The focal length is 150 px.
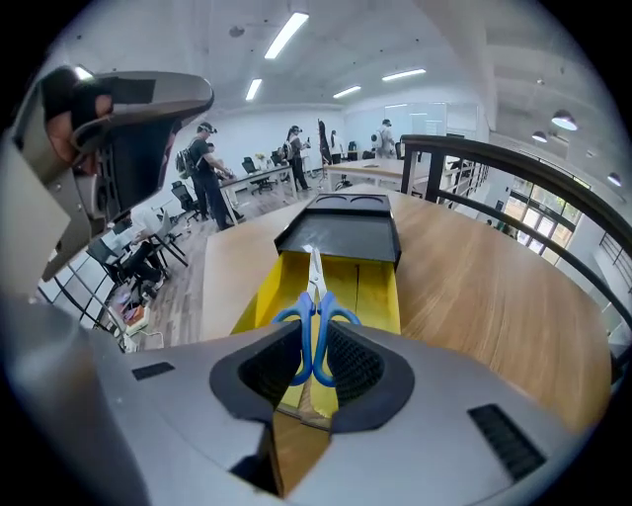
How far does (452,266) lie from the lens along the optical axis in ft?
0.798

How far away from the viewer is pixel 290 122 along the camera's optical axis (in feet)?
13.793

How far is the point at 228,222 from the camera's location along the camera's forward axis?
2.365 metres

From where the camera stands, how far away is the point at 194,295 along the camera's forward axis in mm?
1226

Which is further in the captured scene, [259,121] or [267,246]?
[259,121]

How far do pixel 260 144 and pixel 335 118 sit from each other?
3.106 meters

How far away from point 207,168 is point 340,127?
5.579m

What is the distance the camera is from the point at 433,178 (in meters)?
0.533

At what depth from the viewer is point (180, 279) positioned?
143.8 cm

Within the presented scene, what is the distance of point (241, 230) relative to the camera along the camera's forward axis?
47.4 cm

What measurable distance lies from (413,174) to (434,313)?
760 mm

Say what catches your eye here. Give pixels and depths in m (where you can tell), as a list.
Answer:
- wooden table (494,307)
- black lid (341,232): 0.272 m
- scissors (316,297)

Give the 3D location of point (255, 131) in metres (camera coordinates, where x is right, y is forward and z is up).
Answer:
(-2.054, 3.934, 3.891)

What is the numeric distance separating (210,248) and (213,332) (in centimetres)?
30.0

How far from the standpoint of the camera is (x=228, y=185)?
5.856 ft

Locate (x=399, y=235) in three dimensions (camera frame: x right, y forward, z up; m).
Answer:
(0.205, 0.347, 0.037)

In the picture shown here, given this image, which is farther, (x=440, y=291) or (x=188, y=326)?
(x=188, y=326)

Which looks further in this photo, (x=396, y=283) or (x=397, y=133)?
(x=397, y=133)
